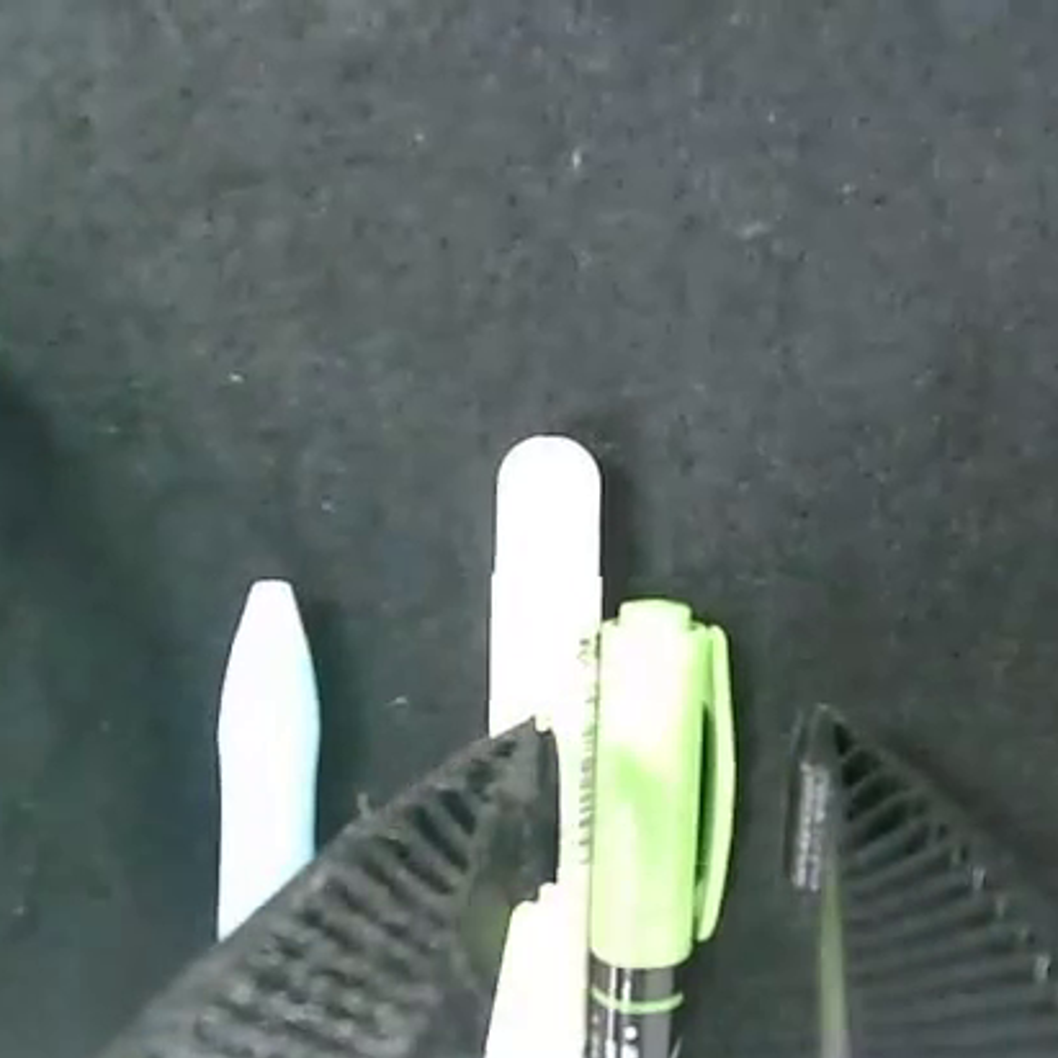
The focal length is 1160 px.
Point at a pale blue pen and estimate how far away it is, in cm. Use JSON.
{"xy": [263, 750], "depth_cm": 13.9}
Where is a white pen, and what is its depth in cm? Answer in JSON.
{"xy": [544, 554], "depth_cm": 13.3}
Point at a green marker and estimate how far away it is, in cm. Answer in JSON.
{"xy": [652, 776], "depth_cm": 13.3}
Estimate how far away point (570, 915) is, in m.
0.137
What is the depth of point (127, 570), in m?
0.144
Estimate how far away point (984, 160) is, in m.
0.127
